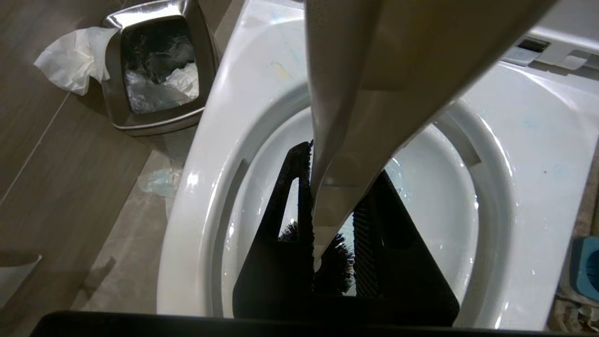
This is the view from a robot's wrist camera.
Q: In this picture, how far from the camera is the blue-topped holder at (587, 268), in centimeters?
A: Around 49.1 centimeters.
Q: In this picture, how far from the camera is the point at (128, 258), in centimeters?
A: Around 68.2 centimeters.
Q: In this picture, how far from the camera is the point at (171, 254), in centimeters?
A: Around 28.0 centimeters.
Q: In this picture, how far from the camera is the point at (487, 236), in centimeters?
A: Around 31.4 centimeters.
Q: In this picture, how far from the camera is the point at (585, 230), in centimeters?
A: Around 61.1 centimeters.
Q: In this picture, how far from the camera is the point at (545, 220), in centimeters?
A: Around 28.1 centimeters.
